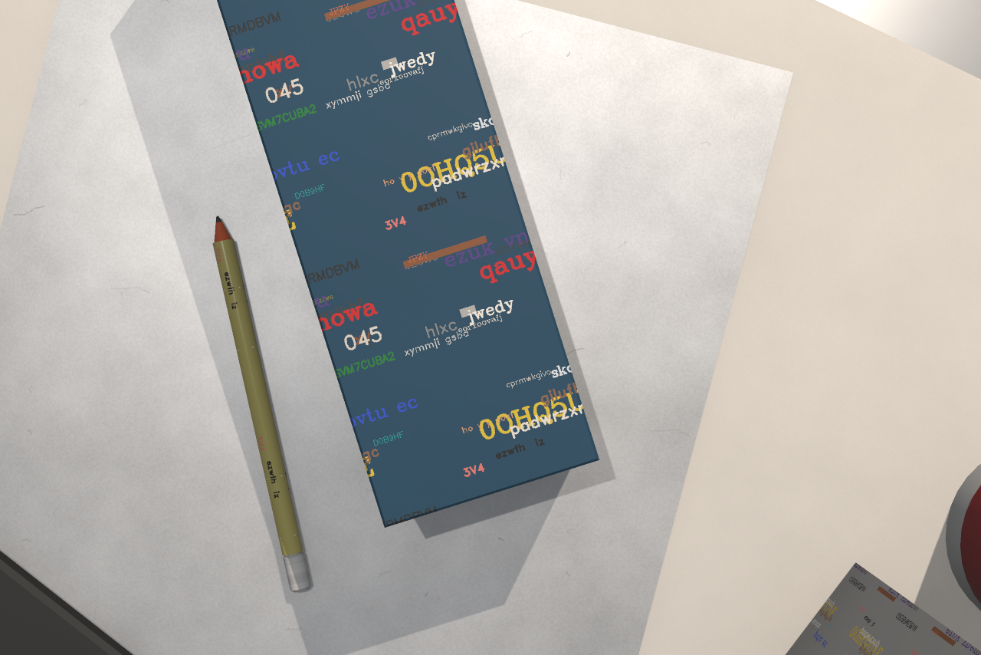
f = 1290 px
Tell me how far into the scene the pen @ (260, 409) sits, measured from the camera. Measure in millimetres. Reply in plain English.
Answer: Roughly 450 mm.
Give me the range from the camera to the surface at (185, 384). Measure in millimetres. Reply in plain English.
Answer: Roughly 458 mm from the viewpoint.
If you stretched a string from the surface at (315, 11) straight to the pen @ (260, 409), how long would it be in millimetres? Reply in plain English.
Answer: Roughly 140 mm.
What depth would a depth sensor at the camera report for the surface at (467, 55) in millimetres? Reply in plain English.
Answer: I'd say 389 mm.
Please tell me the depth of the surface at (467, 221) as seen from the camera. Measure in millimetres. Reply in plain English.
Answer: 390 mm.
